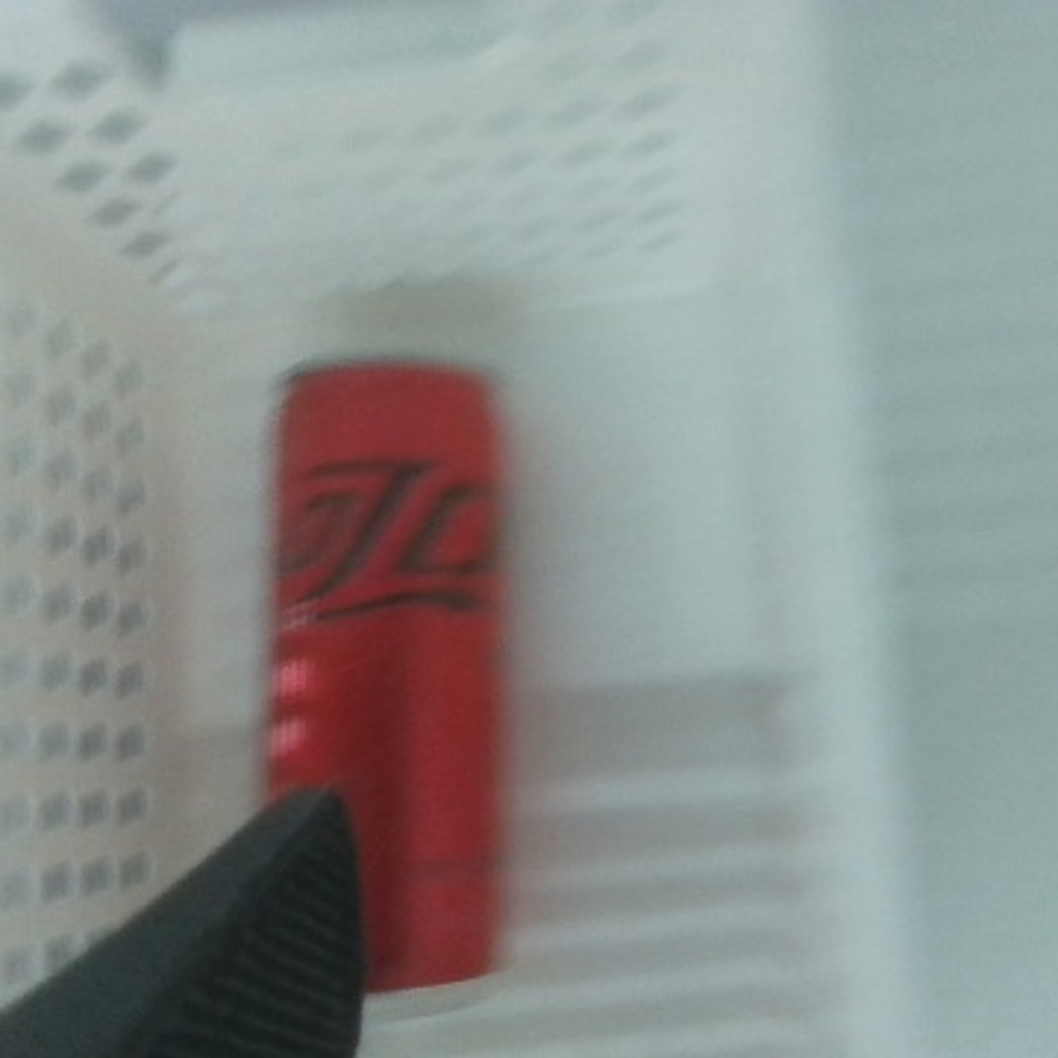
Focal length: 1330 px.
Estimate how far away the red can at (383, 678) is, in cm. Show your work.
True size ≈ 12.8 cm
Edge pixels: (383, 362), (383, 991)
Size in the image = 991 - 362 = 629 px
Distance = focal length · true size / size in the image = 1330 · 12.8 / 629 = 27.1 cm
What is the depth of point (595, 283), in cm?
34.6
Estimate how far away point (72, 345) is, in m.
0.31
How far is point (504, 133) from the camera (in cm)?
27.7
